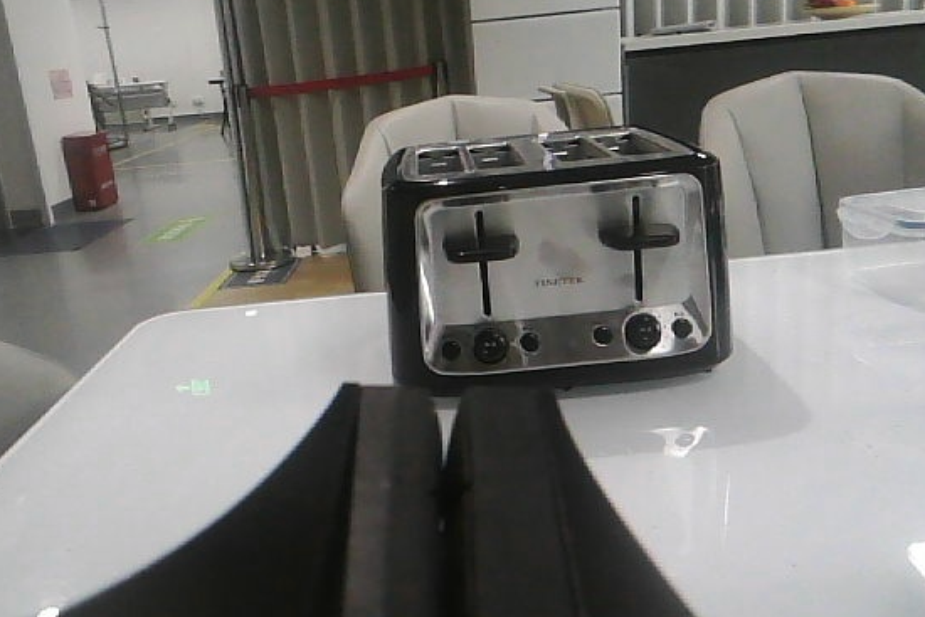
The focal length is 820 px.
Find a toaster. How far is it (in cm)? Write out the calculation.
Position in the image: (557, 264)
Edges: (383, 273), (723, 244)
Apparent span = sqrt((723 - 383)^2 + (273 - 244)^2) = 341 px
True span ≈ 24.8 cm
Depth = focal length * true span / apparent span = 820 * 24.8 / 341 = 59.6 cm
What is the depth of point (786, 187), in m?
1.355
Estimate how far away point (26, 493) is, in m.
0.549
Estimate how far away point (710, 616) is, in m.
0.380
